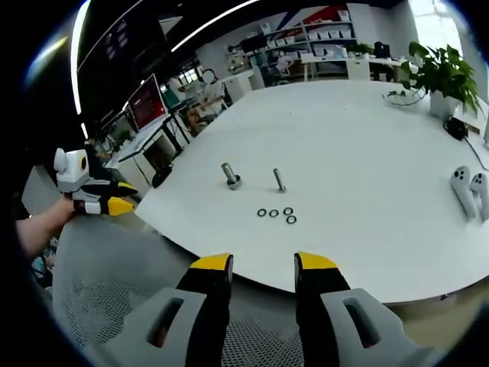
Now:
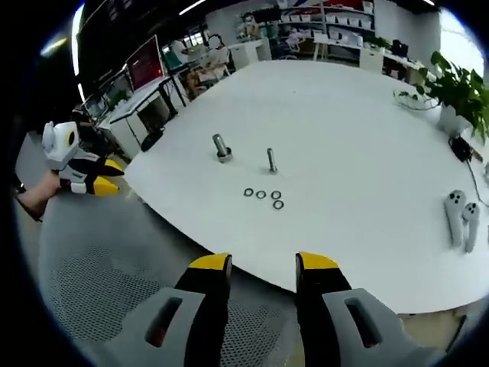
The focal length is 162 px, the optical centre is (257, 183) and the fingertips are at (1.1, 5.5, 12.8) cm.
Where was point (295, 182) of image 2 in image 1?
[302, 195]
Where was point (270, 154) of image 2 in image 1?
[277, 173]
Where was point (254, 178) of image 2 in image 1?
[265, 199]
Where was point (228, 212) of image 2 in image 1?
[244, 233]
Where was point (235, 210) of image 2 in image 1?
[250, 230]
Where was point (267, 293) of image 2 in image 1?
[283, 303]
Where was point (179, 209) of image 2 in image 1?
[197, 236]
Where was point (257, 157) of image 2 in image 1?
[266, 179]
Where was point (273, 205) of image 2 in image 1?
[286, 221]
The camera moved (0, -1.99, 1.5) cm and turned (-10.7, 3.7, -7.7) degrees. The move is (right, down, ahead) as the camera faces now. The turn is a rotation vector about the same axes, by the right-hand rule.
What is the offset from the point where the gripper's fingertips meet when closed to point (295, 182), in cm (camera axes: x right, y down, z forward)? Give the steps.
Same point in image 1: (302, 195)
Lens distortion: too large to triangulate
Estimated depth ≈ 30.1 cm
Right of the camera = (x − centre x) × depth ÷ focal length = (295 − 257) × 30.1 ÷ 162 = 7.1 cm
Down from the camera = (y − centre y) × depth ÷ focal length = (182 − 183) × 30.1 ÷ 162 = -0.2 cm
From the fingertips = (right, down, depth) − fingertips = (7.1, -0.2, 30.1) − (1.1, 5.5, 12.8) = (6.0, -5.7, 17.3) cm
Is that point where the fingertips would close? no
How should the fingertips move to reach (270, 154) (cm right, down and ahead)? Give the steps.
Same point in image 1: (277, 173)
Lens distortion: too large to triangulate
Estimated depth ≈ 28.7 cm
Right of the camera ≈ 2.5 cm
Down from the camera ≈ -5.3 cm
From the fingertips = (right, down, depth) − fingertips = (2.5, -5.3, 28.7) − (1.1, 5.5, 12.8) = (1.4, -10.8, 15.9) cm
Is that point where the fingertips would close? no
